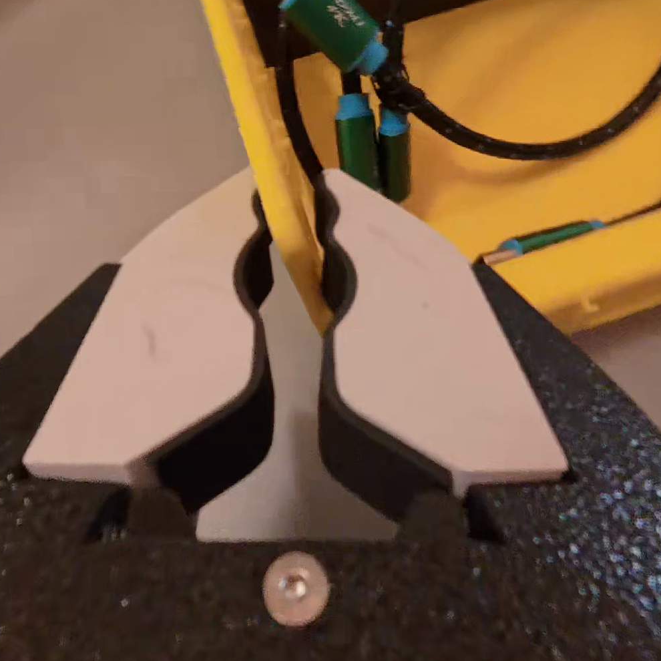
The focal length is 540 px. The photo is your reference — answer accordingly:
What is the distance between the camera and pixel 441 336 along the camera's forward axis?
3.27 inches

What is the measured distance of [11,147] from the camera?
0.229m

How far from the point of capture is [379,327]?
84mm

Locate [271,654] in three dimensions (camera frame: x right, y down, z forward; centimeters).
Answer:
(-0.5, 2.6, 5.1)

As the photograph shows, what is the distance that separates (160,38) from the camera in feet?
0.794

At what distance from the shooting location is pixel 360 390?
76mm

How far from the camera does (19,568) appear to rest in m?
0.058

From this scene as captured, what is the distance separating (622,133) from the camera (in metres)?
0.202

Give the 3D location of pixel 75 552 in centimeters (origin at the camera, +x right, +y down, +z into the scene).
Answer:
(-2.5, 2.0, 5.6)

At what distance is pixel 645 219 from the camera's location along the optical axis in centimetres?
13.6

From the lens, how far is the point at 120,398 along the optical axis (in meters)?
0.073

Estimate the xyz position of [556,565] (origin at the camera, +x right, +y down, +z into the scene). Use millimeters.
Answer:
(22, 22, 62)
